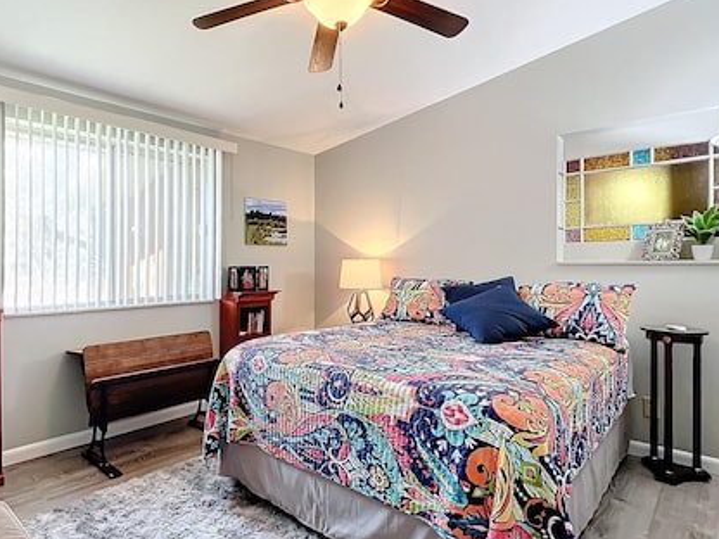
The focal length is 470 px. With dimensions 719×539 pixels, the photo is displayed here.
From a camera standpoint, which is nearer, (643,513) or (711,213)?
(643,513)

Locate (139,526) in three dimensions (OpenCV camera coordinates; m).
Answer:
(-1.03, 1.20, 2.09)

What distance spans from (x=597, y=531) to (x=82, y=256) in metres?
3.31

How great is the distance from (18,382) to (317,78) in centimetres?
284

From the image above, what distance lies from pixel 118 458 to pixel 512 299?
2.68 meters

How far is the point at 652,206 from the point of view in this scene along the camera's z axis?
3447 mm

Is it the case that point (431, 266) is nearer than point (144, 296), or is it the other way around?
point (144, 296)

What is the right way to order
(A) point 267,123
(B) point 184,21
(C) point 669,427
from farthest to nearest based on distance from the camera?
(A) point 267,123 > (C) point 669,427 > (B) point 184,21

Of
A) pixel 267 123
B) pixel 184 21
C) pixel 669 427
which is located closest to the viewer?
pixel 184 21

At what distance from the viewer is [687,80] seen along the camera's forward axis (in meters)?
3.20

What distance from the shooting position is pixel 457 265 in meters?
4.07

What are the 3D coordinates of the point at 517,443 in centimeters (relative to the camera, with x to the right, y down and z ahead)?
(48, 55, 158)

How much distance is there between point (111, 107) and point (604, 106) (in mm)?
3411

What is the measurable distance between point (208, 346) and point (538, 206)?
8.99ft

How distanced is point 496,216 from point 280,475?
258 centimetres

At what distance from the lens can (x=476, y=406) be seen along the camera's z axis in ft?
5.48

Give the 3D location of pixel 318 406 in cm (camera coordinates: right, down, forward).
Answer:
(-19, 60, 206)

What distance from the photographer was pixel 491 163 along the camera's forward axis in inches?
154

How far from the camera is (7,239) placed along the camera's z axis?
8.70 feet

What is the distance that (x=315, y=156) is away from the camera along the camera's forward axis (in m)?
4.95

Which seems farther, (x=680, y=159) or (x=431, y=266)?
(x=431, y=266)

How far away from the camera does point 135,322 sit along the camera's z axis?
11.0ft

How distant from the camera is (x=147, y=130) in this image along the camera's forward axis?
10.8 feet
